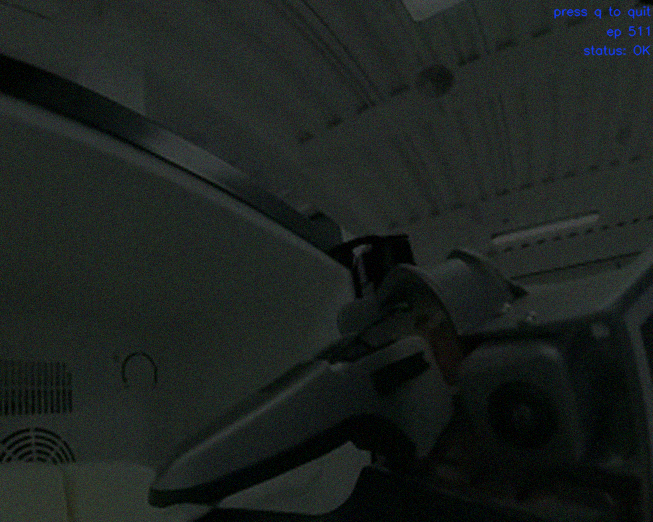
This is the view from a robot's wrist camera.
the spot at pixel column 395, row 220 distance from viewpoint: 14.2 ft
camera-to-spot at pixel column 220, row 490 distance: 0.3 ft
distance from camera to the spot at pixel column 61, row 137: 0.4 ft
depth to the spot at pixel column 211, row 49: 6.3 ft
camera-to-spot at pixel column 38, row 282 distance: 0.6 ft
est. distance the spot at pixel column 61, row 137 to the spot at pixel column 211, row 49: 7.2 ft
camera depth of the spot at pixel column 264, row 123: 7.9 ft
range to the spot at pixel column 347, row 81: 7.9 ft
